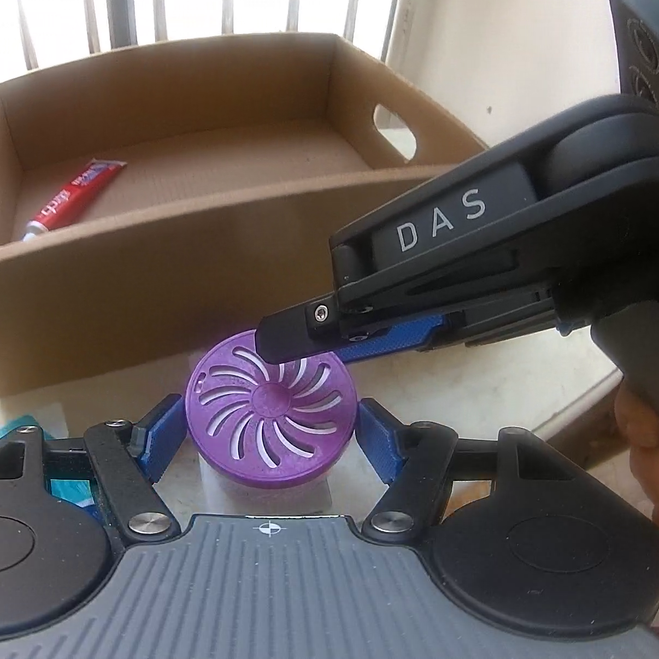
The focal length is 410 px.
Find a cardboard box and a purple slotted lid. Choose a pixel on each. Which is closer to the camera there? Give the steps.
Cardboard box: pixel (269, 166), depth ≈ 38.5 cm
Purple slotted lid: pixel (269, 425), depth ≈ 13.9 cm
Compare the depths: 13.9 < 38.5
Closer to the camera: purple slotted lid
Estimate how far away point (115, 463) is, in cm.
8.2
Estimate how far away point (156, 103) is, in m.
0.35
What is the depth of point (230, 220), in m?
0.18
